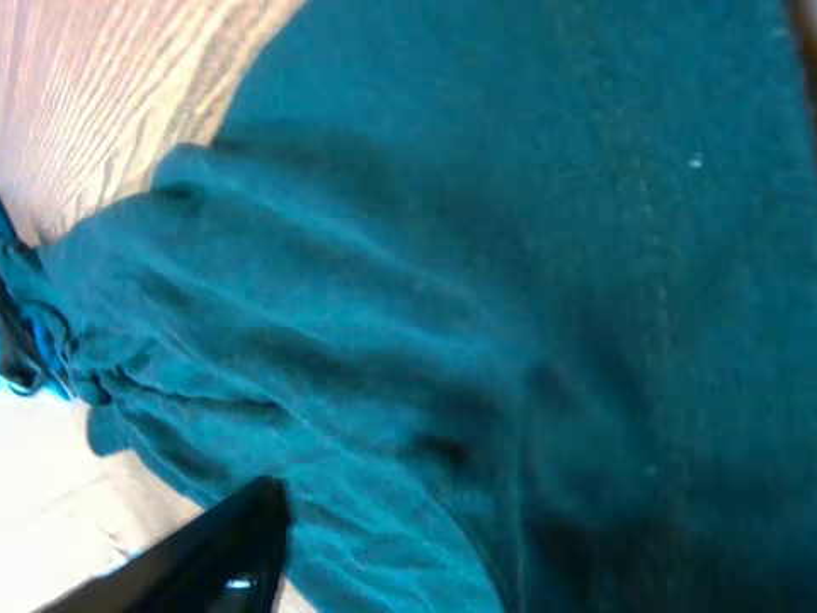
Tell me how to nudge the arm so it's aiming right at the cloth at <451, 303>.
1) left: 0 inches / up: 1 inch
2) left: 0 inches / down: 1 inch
1

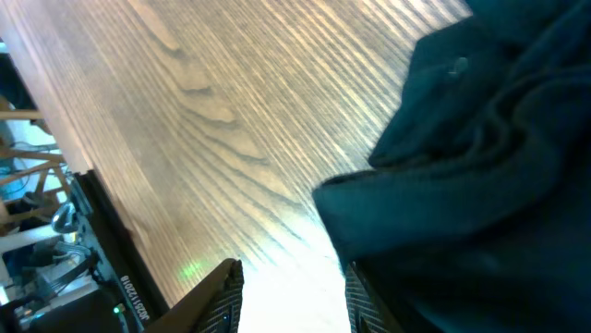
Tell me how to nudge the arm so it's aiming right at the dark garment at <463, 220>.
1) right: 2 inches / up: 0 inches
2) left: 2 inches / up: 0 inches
1

